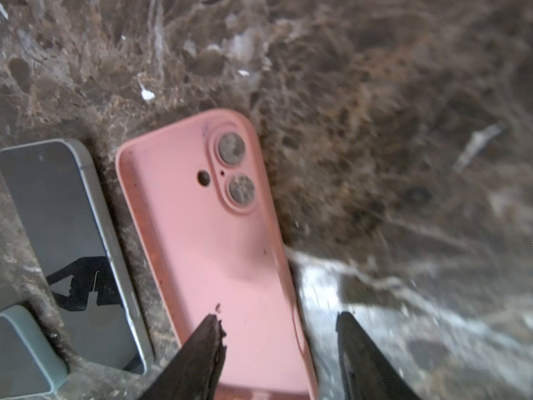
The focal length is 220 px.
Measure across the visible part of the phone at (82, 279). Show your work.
True size ≈ 14.5 cm
Edge pixels: (38, 142), (111, 366)
Apparent size = √((111 - 38)² + (366 - 142)²) = 236 px
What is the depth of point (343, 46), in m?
0.080
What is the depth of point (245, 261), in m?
0.110
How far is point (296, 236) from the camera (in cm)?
10.3
